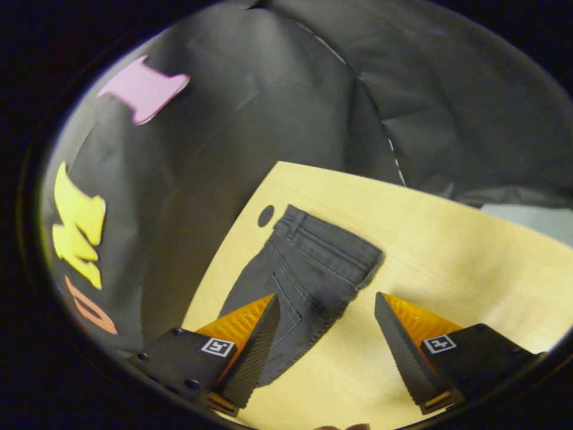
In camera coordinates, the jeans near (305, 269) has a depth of 233 mm.
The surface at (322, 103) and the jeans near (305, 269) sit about 512 mm from each other.
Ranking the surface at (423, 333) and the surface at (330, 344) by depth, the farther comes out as the surface at (330, 344).
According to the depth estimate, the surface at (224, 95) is 395 mm from the camera.
